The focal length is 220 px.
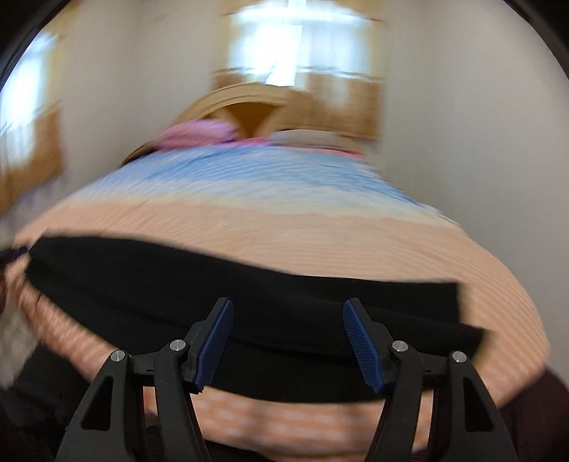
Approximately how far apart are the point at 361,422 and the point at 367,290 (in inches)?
6.00

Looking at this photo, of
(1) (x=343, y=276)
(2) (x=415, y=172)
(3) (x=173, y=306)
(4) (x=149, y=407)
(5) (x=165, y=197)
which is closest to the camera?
(4) (x=149, y=407)

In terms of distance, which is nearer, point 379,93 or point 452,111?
point 452,111

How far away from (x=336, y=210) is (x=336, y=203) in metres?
0.053

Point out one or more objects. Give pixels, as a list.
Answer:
- pants [249, 295]

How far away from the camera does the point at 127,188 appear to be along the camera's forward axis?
27.07 inches

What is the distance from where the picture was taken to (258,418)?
5.96 inches

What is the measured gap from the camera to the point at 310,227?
1.445ft

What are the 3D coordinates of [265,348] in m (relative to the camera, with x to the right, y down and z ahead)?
(-0.021, 0.104, 0.202)

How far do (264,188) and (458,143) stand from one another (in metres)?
1.468

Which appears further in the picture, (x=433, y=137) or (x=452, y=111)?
(x=433, y=137)

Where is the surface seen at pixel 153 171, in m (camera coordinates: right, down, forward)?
(-0.656, -0.361, 0.887)

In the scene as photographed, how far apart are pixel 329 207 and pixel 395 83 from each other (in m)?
1.838

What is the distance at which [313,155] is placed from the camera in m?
1.192

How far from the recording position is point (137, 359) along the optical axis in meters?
0.063

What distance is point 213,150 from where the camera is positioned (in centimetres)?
125.2

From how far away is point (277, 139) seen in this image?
4.988 ft

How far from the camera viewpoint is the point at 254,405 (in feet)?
0.528
